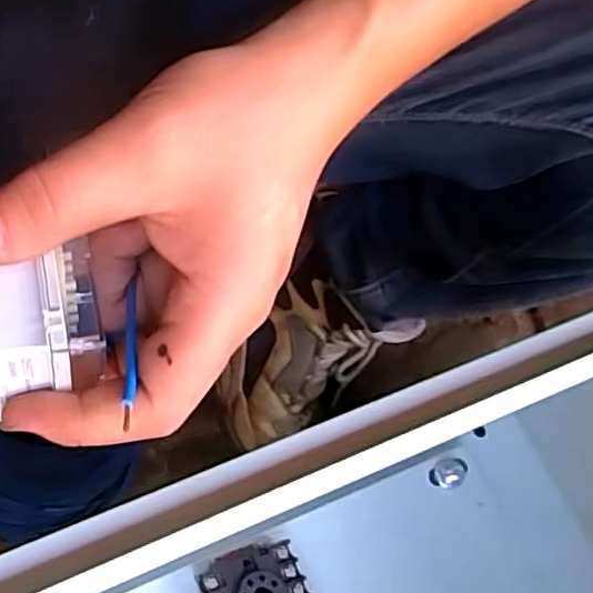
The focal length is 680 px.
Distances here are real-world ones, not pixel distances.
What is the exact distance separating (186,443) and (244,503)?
1.677ft

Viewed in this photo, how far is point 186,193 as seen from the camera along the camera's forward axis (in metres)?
0.189

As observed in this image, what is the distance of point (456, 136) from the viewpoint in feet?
1.066

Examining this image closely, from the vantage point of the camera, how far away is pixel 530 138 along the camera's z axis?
1.041 feet

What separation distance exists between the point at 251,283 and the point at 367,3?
0.094 m

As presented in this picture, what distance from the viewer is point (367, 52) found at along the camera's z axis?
22.3 centimetres

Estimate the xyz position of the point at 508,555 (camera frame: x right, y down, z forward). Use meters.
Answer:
(0.109, 0.144, 0.402)

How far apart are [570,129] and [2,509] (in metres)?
0.518

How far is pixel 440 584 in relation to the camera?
1.286ft

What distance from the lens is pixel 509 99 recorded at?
1.014 ft

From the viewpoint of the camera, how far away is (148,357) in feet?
0.618

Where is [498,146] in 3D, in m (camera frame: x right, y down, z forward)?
(0.080, -0.063, 0.324)

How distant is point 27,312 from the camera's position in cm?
17.5

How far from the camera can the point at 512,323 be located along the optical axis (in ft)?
2.542

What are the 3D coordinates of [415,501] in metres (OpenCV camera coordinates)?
(0.062, 0.117, 0.404)
